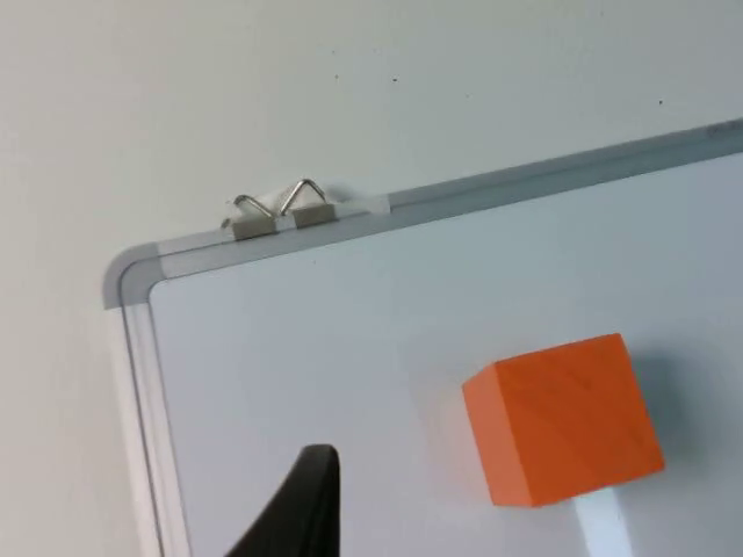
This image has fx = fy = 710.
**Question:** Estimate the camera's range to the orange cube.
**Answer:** 25.2 cm.

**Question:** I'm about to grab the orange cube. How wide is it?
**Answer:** 7.0 cm.

